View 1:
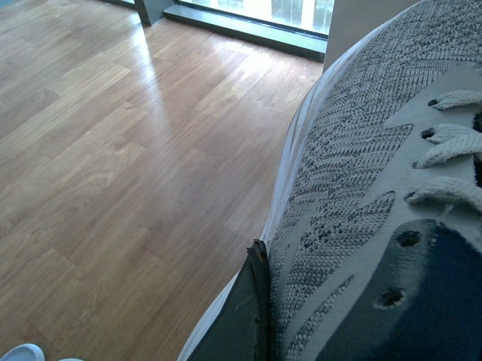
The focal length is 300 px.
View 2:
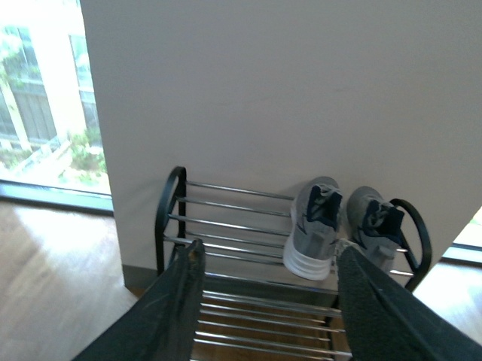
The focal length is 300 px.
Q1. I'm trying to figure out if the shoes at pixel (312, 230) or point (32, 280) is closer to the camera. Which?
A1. the shoes at pixel (312, 230)

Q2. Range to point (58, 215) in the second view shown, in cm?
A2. 133.3 centimetres

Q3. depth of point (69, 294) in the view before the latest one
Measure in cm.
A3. 63.5 centimetres

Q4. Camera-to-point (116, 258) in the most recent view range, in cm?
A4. 114.5 centimetres

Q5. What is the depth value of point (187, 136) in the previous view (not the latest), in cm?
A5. 92.7 centimetres

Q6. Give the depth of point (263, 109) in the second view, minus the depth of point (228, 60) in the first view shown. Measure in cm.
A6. -61.9 centimetres

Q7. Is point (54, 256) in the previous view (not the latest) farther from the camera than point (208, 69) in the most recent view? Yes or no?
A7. yes

